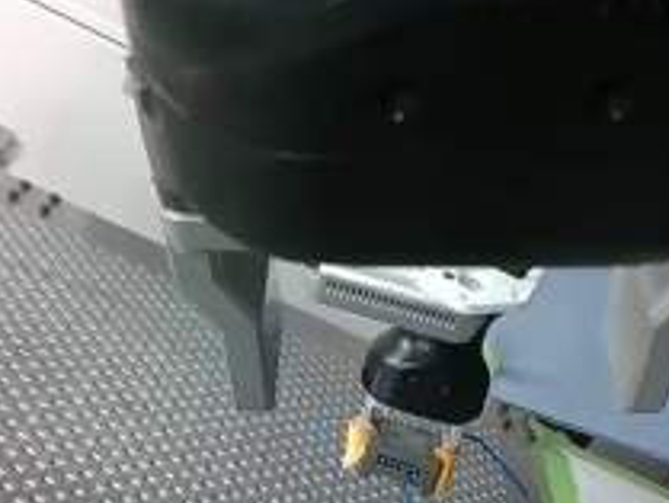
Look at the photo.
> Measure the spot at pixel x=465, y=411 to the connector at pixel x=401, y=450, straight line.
My estimate is 4.6 cm.
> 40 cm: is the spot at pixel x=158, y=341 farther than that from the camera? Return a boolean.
true
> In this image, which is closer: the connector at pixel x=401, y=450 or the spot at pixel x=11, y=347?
Closer: the connector at pixel x=401, y=450
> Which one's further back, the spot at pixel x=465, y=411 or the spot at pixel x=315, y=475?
It would be the spot at pixel x=315, y=475.
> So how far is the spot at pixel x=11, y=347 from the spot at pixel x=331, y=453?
26.5 cm
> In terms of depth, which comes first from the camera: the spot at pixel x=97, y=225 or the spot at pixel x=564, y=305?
The spot at pixel x=97, y=225 is nearer the lens.
